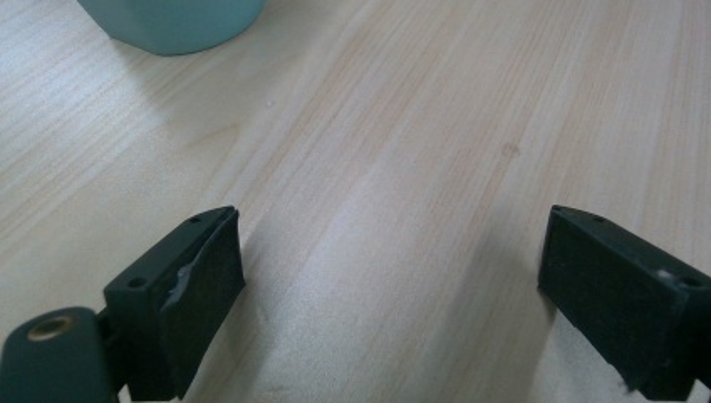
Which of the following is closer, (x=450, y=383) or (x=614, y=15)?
(x=450, y=383)

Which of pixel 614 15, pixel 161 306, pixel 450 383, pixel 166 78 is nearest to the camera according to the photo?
pixel 161 306

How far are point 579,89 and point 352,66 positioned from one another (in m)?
0.09

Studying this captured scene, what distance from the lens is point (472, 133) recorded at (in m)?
0.13

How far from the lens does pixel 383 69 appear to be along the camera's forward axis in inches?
5.64

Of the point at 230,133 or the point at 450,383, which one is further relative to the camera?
the point at 230,133

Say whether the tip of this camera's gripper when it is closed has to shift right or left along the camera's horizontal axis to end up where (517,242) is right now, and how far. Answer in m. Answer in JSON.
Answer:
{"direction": "right", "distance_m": 0.039}

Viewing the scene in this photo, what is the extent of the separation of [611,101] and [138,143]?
17.3 centimetres

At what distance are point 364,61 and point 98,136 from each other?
10.1cm

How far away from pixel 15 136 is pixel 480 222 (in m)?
0.16

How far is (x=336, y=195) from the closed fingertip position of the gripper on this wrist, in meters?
0.02

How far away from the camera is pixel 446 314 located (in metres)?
0.10

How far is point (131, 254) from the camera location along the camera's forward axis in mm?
106

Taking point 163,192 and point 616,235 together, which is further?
point 163,192

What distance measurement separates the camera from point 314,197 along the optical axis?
0.12m

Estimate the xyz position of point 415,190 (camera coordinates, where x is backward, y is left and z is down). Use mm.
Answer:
(-118, -19, -4)

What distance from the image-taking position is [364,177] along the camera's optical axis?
0.12 metres

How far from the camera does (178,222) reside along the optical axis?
11.1cm

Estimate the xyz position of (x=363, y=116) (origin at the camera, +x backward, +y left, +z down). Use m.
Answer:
(-0.132, -0.003, -0.031)

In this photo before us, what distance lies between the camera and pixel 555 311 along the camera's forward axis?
0.328ft

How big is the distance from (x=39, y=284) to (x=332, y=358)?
0.281 feet

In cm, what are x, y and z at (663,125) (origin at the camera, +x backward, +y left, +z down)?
(-13.1, -11.2, -2.8)

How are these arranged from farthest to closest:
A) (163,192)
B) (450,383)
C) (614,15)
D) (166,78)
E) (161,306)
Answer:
1. (614,15)
2. (166,78)
3. (163,192)
4. (450,383)
5. (161,306)

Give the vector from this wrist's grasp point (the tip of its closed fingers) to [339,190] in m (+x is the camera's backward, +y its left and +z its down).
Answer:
(-0.004, 0.015, -0.011)

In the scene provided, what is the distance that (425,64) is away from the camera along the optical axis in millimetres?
145

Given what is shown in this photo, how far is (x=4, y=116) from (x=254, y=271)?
0.367 feet

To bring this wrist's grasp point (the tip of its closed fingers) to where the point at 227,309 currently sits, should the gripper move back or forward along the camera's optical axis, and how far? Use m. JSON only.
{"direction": "back", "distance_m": 0.026}
